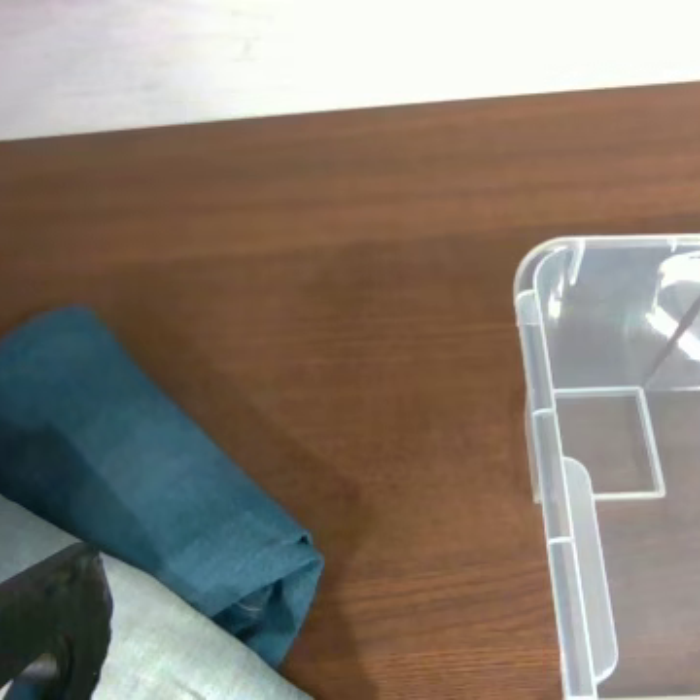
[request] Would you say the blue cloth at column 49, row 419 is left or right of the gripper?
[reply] Left.
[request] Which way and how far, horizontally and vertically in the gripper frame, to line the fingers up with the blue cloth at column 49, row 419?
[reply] 0.205 metres left, then 0.114 metres down.
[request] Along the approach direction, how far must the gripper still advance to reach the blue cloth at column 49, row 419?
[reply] 0.224 metres.
